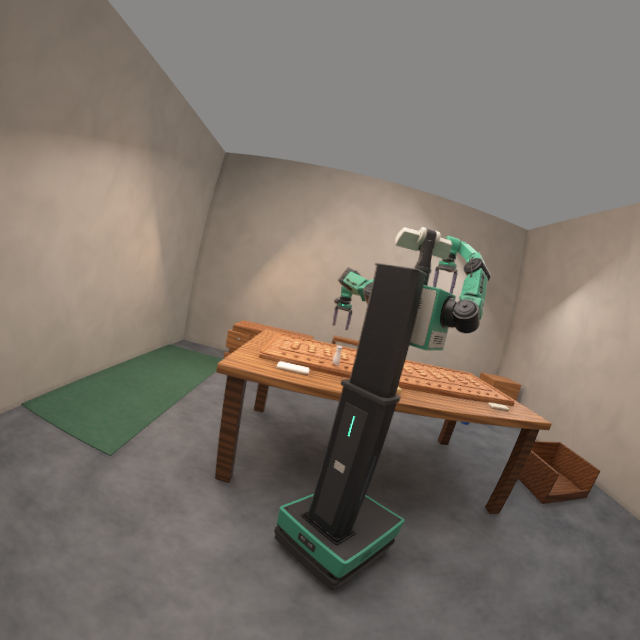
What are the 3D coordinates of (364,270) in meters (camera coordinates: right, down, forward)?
(0.612, -0.681, 4.151)

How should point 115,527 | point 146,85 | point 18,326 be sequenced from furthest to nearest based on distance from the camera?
point 146,85
point 18,326
point 115,527

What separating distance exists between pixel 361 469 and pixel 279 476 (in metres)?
0.977

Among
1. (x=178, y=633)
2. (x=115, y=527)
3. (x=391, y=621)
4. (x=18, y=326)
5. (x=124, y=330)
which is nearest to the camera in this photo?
(x=178, y=633)

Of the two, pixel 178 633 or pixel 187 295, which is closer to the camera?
pixel 178 633

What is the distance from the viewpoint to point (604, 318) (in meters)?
2.294

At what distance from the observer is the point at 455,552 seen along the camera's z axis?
1.193 metres

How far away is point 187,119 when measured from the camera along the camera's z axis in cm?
268.1

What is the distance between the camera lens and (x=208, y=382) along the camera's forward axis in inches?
116.08

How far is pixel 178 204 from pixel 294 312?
2099 millimetres

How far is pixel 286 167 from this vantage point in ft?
13.161

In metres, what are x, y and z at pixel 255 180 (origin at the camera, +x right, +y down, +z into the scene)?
(-0.928, -2.006, 4.036)

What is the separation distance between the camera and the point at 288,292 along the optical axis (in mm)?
4197

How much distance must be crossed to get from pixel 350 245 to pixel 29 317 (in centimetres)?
374.2

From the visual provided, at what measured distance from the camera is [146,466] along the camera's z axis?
4.642 feet

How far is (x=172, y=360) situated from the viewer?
10.656ft

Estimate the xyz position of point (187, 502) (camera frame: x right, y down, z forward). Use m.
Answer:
(-0.669, 0.921, 1.259)

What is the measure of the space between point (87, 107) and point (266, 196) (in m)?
2.875

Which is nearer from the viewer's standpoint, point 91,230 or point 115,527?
point 115,527

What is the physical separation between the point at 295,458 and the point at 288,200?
3.374m

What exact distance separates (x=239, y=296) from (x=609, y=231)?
486.9cm

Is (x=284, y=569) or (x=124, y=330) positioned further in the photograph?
(x=124, y=330)

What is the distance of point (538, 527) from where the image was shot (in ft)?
4.416
